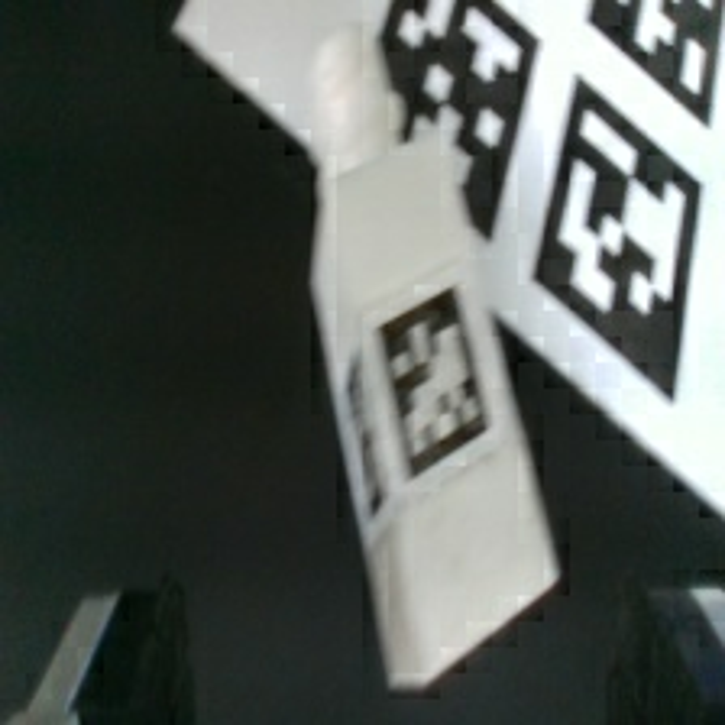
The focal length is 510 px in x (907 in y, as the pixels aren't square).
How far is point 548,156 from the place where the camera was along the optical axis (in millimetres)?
163

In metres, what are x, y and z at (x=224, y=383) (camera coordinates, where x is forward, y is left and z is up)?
(0.133, 0.037, -0.004)

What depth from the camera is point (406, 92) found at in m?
0.16

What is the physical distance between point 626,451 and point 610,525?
1.4 centimetres

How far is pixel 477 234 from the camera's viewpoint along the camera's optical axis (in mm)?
154

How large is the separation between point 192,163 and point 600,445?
4.88 inches

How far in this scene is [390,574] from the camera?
0.374ft

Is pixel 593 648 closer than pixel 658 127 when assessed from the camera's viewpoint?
Yes

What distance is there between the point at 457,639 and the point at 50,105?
130 mm

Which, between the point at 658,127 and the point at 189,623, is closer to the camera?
the point at 189,623

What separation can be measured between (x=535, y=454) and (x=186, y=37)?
121 mm

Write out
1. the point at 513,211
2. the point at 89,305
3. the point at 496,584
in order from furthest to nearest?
the point at 513,211
the point at 89,305
the point at 496,584

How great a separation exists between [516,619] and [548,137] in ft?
0.28

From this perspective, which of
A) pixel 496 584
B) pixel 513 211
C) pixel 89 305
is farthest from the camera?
pixel 513 211

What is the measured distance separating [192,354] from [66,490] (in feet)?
0.11

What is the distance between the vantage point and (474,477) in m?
0.11

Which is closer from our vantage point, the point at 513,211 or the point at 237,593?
the point at 237,593

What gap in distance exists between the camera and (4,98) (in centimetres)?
13.7

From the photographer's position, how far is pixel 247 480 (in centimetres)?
12.9

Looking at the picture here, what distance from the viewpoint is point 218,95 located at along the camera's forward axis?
14.8 cm

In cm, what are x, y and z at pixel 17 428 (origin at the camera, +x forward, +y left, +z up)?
(12.2, 8.3, -1.0)

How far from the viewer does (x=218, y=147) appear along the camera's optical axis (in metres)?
0.14

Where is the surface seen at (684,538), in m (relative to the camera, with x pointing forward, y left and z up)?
(0.146, -0.090, -0.029)
